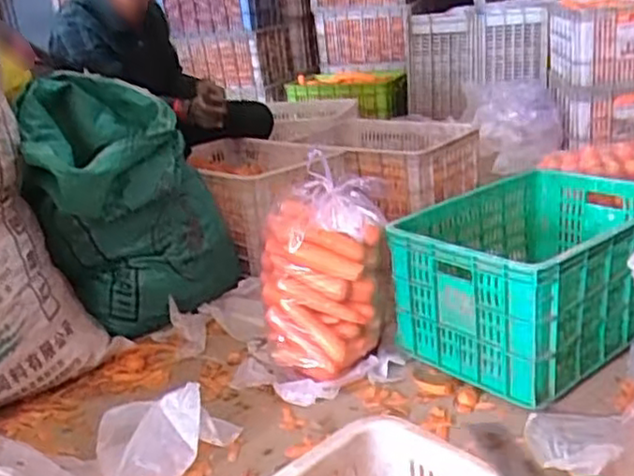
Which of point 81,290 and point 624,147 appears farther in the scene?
point 624,147

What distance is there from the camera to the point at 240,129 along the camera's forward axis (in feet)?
7.00

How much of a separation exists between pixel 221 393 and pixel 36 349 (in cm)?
35.5

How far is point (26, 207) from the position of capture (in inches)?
55.11

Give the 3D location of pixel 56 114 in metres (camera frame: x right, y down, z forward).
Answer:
(-0.564, -0.267, 1.520)

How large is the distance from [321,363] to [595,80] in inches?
60.50

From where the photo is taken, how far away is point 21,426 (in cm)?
126.9

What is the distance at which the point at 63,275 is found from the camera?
1.47 meters

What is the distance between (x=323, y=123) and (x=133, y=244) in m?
1.13

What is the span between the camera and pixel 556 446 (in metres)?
1.02

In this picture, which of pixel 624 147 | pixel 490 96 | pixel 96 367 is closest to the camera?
pixel 96 367

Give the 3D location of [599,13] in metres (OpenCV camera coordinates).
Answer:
(0.923, -0.732, 2.229)

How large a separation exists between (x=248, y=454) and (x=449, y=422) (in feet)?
1.09

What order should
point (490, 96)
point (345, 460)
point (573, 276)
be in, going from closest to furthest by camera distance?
point (345, 460)
point (573, 276)
point (490, 96)

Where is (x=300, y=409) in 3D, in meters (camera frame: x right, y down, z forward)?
(-0.029, 0.295, 1.197)

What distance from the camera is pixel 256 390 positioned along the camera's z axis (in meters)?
1.29

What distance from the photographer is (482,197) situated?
1419 mm

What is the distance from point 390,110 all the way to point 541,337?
195.2cm

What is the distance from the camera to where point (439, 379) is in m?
1.23

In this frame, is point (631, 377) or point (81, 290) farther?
point (81, 290)

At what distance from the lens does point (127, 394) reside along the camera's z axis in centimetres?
132.6

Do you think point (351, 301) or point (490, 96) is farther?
point (490, 96)

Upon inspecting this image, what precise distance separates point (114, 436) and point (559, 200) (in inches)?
40.34
